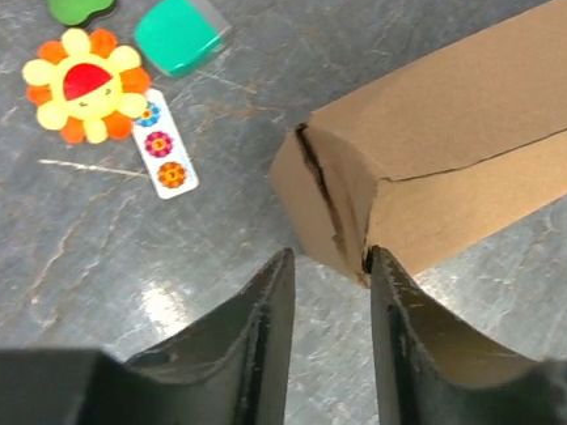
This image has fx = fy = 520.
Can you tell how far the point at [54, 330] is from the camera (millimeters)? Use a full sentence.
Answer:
The distance between the lens and the point at [54, 330] is 335 millimeters.
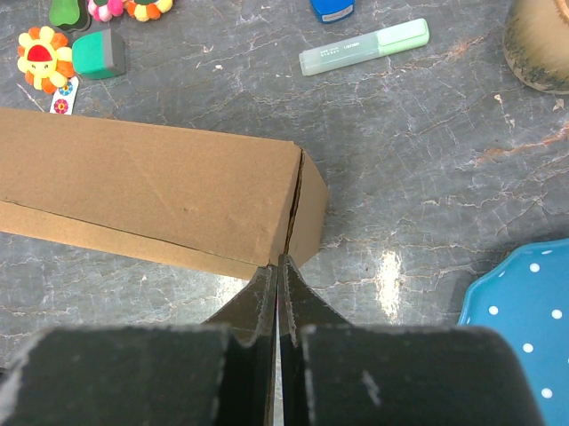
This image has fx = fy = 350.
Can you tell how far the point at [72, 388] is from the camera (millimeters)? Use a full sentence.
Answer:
The distance between the lens and the point at [72, 388] is 30 millimeters.
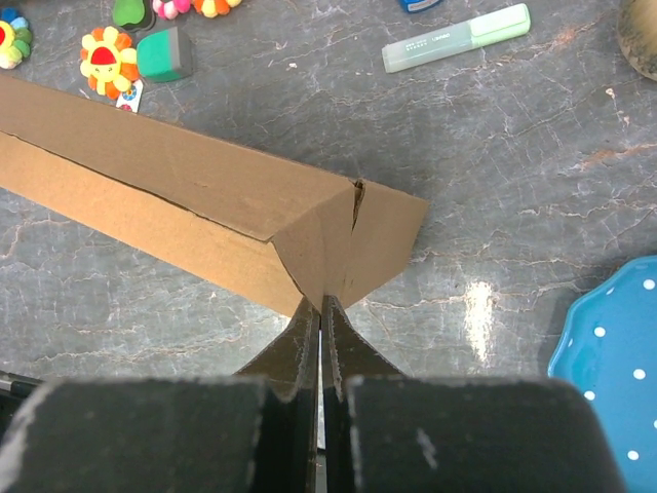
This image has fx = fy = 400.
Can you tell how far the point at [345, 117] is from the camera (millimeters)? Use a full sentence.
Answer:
The distance between the lens and the point at [345, 117] is 364 millimeters.
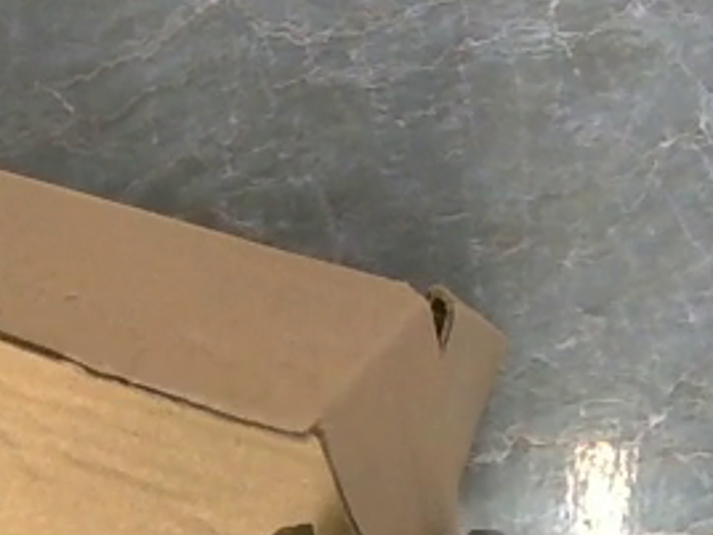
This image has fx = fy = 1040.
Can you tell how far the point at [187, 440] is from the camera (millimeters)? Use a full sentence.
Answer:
The distance between the lens and the point at [187, 440] is 153 millimeters.
